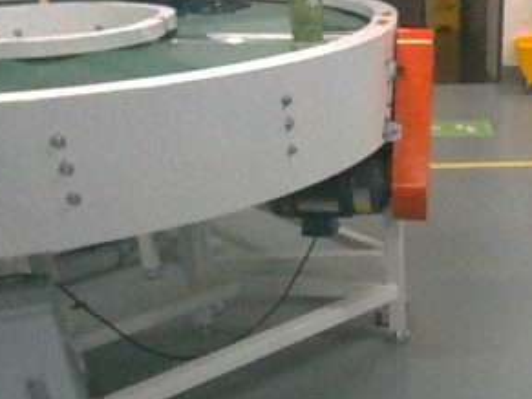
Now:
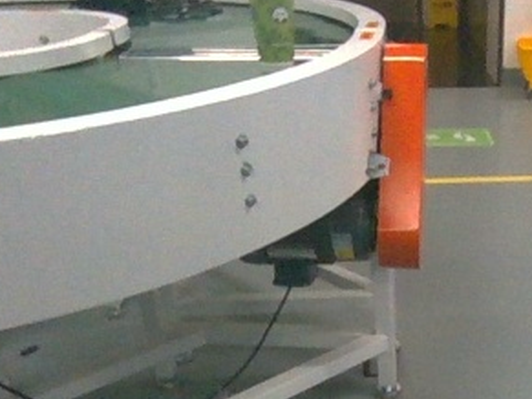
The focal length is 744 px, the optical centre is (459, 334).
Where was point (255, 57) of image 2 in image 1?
[290, 38]
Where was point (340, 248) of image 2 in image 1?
[360, 201]
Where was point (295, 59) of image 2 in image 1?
[324, 39]
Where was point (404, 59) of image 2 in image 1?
[414, 42]
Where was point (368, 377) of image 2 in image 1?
[380, 326]
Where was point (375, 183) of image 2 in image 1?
[390, 146]
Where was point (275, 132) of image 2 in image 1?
[312, 94]
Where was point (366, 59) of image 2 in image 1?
[383, 40]
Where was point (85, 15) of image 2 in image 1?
[136, 7]
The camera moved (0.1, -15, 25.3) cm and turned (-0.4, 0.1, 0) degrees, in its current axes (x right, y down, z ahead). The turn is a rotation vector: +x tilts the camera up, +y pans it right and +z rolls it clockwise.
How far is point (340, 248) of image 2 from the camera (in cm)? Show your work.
Same point in image 1: (360, 201)
Lens distortion: small
Corrected for the turn = (360, 201) rotated by (0.4, -0.1, 0) degrees = (359, 196)
Parallax in y = 196 - 248 = -52 px
Pixels from centre = 196 - 334 = -138 px
Depth = (focal length * move down - pixels from centre * move ahead) / parallax = (744 * (-15) - (-138) * 25.3) / (-52) = (-11160 - (-3491.4)) / (-52) = -7668.6 / (-52) = 147.5 cm
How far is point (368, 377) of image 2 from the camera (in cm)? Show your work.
Same point in image 1: (380, 326)
Lens distortion: small
Corrected for the turn = (380, 326) rotated by (0.4, -0.1, 0) degrees = (379, 321)
Parallax in y = 321 - 377 = -56 px
Pixels from centre = 321 - 334 = -13 px
Depth = (focal length * move down - pixels from centre * move ahead) / parallax = (744 * (-15) - (-13) * 25.3) / (-56) = (-11160 - (-328.9)) / (-56) = -10831.1 / (-56) = 193.4 cm
